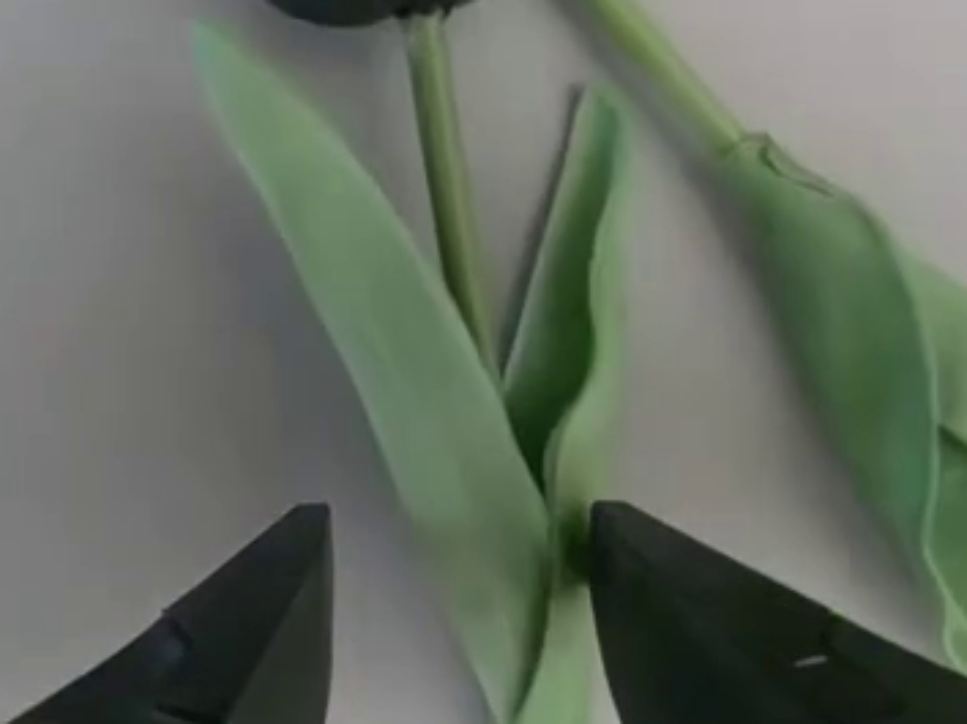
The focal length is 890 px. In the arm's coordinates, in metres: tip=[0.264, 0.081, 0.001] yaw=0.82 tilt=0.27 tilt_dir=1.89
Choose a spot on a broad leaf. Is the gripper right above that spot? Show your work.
Broad leaf: at (889, 356)
Spot straight below the gripper: (457, 534)
Error right in the picture ≈ 0.053 m
Error up in the picture ≈ 0.022 m
Picture right, in the arm's axes = (cos(yaw), sin(yaw)) = (cos(0.82), sin(0.82)) = (0.682, 0.731)
Picture up, in the arm's axes = (-sin(yaw), cos(yaw)) = (-0.731, 0.682)
Move = error right × picture right + error up × picture up = 0.053 × (0.682, 0.731) + 0.022 × (-0.731, 0.682) = (0.020, 0.054) m
Target = tip + move = (0.264, 0.081) + (0.020, 0.054) = (0.284, 0.135) m
Length of the move = √(0.020² + 0.054²) = 0.058 m
Lined up (within 0.02 m)? 0.058 ≥ 0.02, so no
